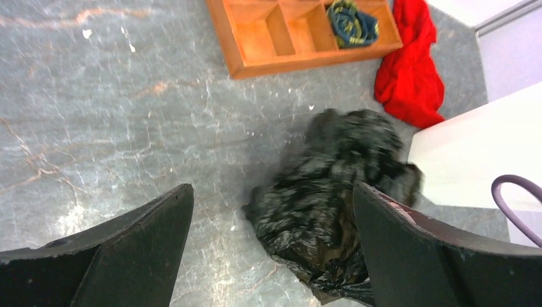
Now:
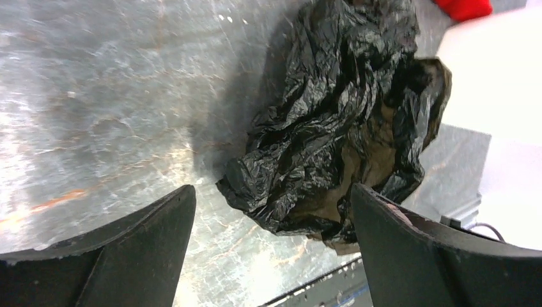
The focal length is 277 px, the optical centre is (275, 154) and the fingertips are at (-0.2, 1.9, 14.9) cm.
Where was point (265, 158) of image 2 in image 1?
[276, 194]
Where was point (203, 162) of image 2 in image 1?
[235, 215]
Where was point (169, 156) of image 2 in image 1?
[215, 209]
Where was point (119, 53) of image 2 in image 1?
[195, 151]
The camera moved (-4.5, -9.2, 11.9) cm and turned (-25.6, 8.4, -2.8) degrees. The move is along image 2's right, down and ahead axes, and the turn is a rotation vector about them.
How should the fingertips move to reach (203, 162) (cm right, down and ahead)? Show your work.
In image 1: (235, 215)
Lens distortion: small
Without the rotation = (235, 215) rotated by (25.6, -8.4, 2.8) degrees = (191, 86)
Disparity in y = 86 − 162 = -76 px
Pixels from centre = 86 − 154 = -68 px
Depth = (focal length × move down − pixels from centre × move ahead) ÷ disparity = (277 × (-9.2) − (-68) × 11.9) ÷ (-76) = (-2548.4 − (-809.2)) ÷ (-76) = -1739.2 ÷ (-76) = 22.9 cm
Right of the camera = (x − centre x) × depth ÷ focal length = (203 − 275) × 22.9 ÷ 277 = -6.0 cm
Down from the camera = (y − centre y) × depth ÷ focal length = (162 − 154) × 22.9 ÷ 277 = 0.7 cm
From the fingertips = (right, down, depth) − fingertips = (-6.0, 0.7, 22.9) − (-0.2, 1.9, 14.9) = (-5.8, -1.2, 8.0) cm
Between the fingers? no
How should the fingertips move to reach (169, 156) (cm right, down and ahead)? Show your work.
In image 1: (215, 209)
Lens distortion: small
Without the rotation = (215, 209) rotated by (25.6, -8.4, 2.8) degrees = (169, 78)
Disparity in y = 78 − 156 = -78 px
Pixels from centre = 78 − 154 = -76 px
Depth = (focal length × move down − pixels from centre × move ahead) ÷ disparity = (277 × (-9.2) − (-76) × 11.9) ÷ (-78) = (-2548.4 − (-904.4)) ÷ (-78) = -1644 ÷ (-78) = 21.1 cm
Right of the camera = (x − centre x) × depth ÷ focal length = (169 − 275) × 21.1 ÷ 277 = -8.1 cm
Down from the camera = (y − centre y) × depth ÷ focal length = (156 − 154) × 21.1 ÷ 277 = 0.2 cm
From the fingertips = (right, down, depth) − fingertips = (-8.1, 0.2, 21.1) − (-0.2, 1.9, 14.9) = (-7.9, -1.7, 6.2) cm
Between the fingers? no
